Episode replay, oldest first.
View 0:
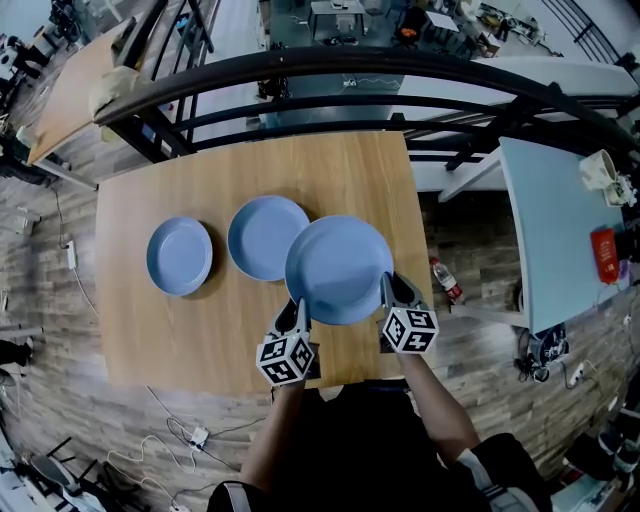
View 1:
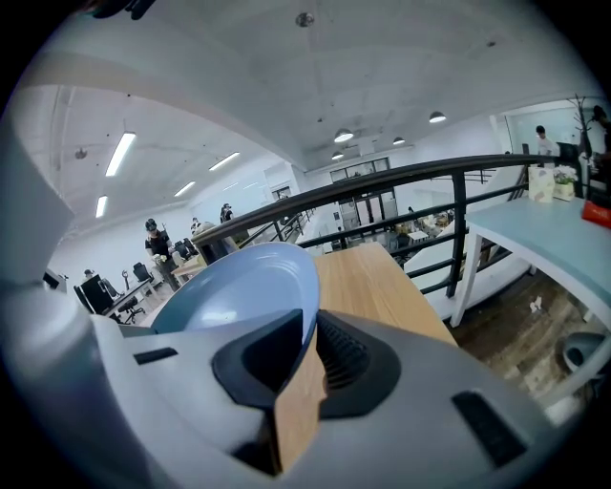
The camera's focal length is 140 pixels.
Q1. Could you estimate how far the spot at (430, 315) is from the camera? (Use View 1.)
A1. Around 0.7 feet

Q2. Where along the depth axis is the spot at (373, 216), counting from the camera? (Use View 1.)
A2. Around 21.4 feet

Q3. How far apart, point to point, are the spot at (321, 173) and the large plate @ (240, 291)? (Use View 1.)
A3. Around 21.6 feet

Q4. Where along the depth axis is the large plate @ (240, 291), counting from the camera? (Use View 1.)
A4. Around 0.6 feet

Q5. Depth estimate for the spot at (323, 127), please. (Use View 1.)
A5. Around 12.7 feet

